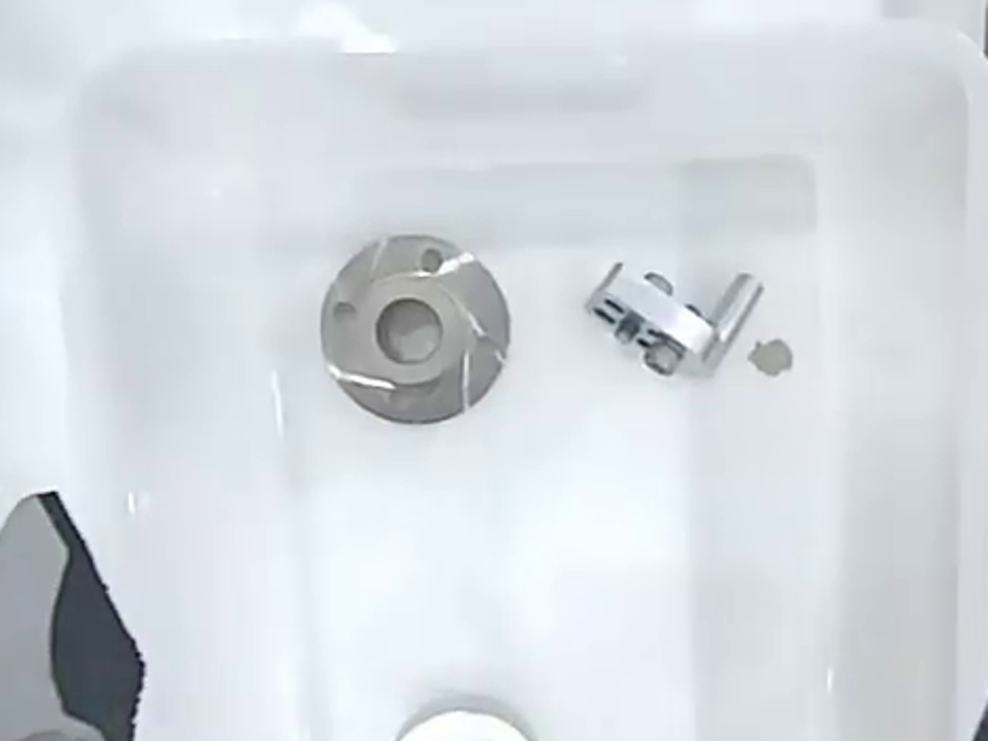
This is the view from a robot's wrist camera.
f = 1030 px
[request] Jaw opening for the round flange near (410, 317)? No need to be exact.
[reply] 53 mm
